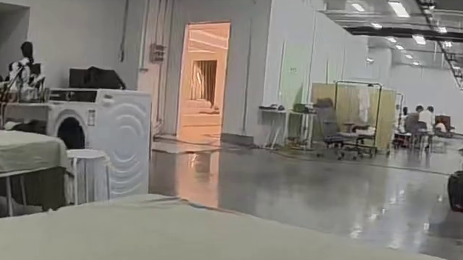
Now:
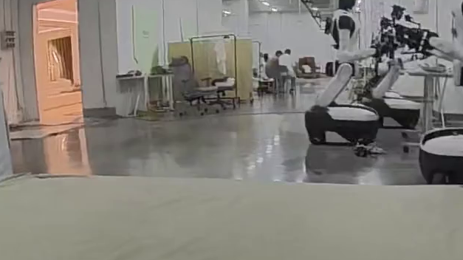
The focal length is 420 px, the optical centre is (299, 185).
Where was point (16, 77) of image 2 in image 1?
[160, 90]
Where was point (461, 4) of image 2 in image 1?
out of view
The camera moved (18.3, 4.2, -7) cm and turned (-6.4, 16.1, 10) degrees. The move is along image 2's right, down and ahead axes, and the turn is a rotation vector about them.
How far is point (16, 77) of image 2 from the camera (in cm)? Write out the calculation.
Same point in image 1: (160, 90)
Lens distortion: too large to triangulate
Estimated depth ~ 691.8 cm
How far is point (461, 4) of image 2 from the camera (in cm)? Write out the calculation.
Same point in image 1: out of view, so can't triangulate
Estimated depth ~ 231.3 cm
